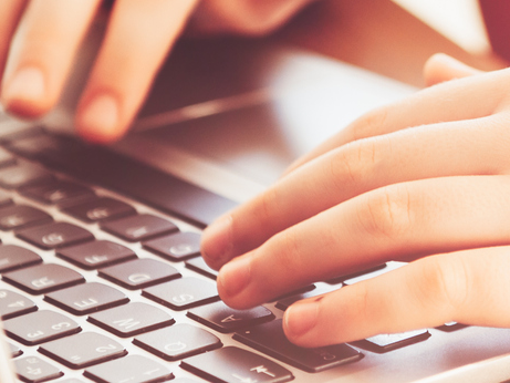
does the keyboard key at column 297, row 351 exceed 30 cm in distance from the camera Answer: yes
Based on this photo, what's the distance between the keyboard key at column 297, row 351 and pixel column 225, row 379? Reply in plain English. Answer: Estimated: 2.4 cm.
Work out how far pixel column 225, row 379 is from the camera's viewpoint. Reply in plain English. Answer: Its depth is about 49.0 cm.
Depth of pixel column 355, row 166 from the viewer? Reply in plain English. Answer: Looks like 55.4 cm.
